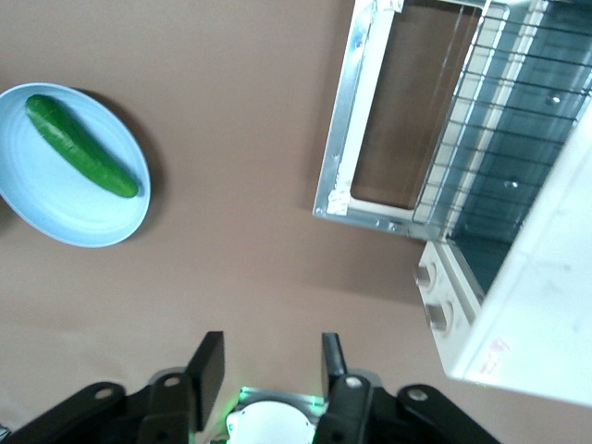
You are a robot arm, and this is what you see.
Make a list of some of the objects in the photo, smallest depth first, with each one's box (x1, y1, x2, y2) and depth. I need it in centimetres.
white toaster oven: [314, 0, 592, 406]; 38.8 cm
green cucumber: [26, 94, 139, 198]; 43.0 cm
light blue plate: [0, 83, 151, 247]; 50.9 cm

